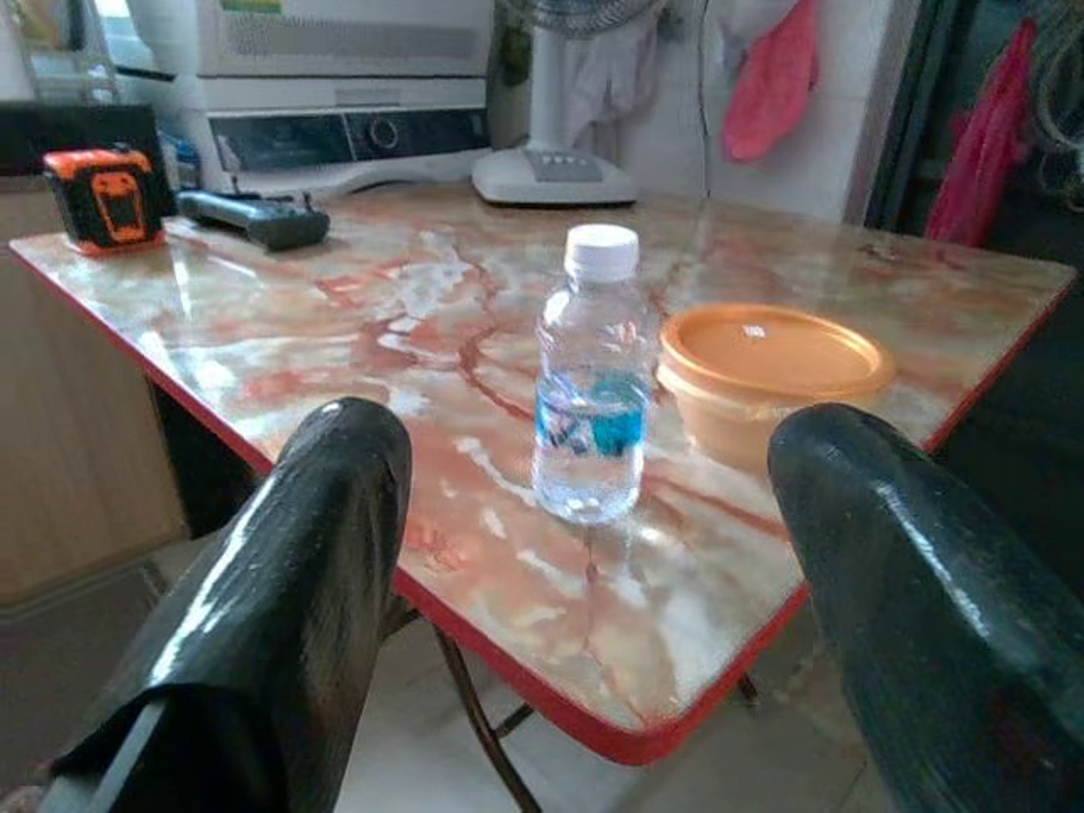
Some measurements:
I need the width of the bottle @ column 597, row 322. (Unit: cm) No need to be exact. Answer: 5 cm
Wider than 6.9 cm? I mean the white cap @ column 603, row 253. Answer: No
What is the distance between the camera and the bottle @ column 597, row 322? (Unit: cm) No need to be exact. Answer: 29 cm
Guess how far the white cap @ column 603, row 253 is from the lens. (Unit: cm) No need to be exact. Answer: 29 cm
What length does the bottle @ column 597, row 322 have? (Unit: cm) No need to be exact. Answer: 14 cm
